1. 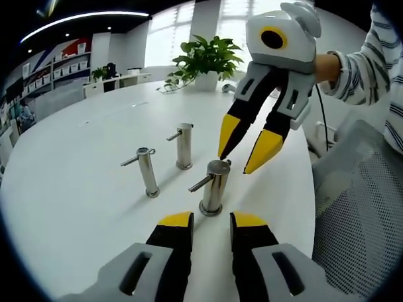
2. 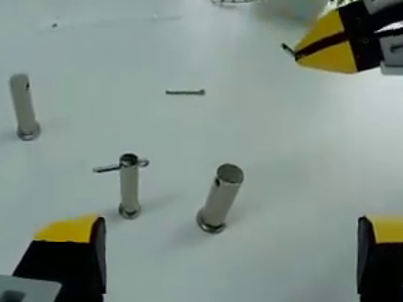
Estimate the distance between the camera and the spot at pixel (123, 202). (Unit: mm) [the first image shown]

146

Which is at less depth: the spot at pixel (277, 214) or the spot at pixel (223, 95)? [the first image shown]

spot at pixel (277, 214)

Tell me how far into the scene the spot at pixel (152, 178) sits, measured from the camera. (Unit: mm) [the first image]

150

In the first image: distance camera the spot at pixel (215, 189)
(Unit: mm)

122

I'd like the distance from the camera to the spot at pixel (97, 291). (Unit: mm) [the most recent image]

84

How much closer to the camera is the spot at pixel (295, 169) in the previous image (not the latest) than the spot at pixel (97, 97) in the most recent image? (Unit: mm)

100

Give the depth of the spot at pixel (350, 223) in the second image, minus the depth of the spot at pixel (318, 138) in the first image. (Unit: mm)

-861

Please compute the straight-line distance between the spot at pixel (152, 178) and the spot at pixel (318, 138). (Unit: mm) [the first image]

1646

